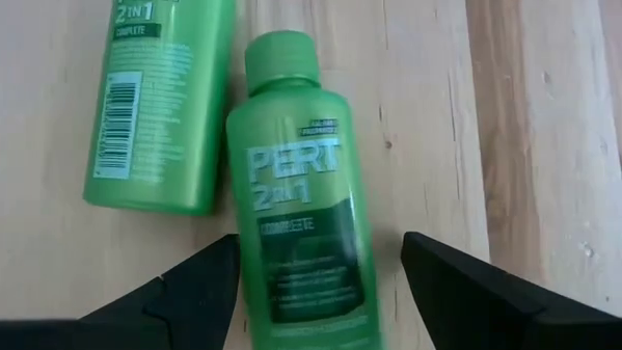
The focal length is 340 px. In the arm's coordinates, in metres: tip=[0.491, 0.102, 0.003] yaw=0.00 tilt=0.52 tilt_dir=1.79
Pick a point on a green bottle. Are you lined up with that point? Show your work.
Green bottle: pixel (306, 256)
Where the gripper would land: (329, 244)
Offset right in the image ≈ -0.005 m
Offset up in the image ≈ -0.003 m
Image right, in the arm's axes = (cos(yaw), sin(yaw)) = (cos(0.00), sin(0.00)) = (1.000, 0.000)
Image up, in the arm's axes = (-sin(yaw), cos(yaw)) = (0.000, 1.000)
Move = offset right · image right + offset up · image up = -0.005 · (1.000, 0.000) + (-0.003) · (0.000, 1.000) = (-0.005, -0.003) m
Target = tip + move = (0.491, 0.102) + (-0.005, -0.003) = (0.486, 0.099) m
Distance to move = √((-0.005)² + (-0.003)²) = 0.006 m
Lined up (within 0.02 m)? 0.006 < 0.02, so yes
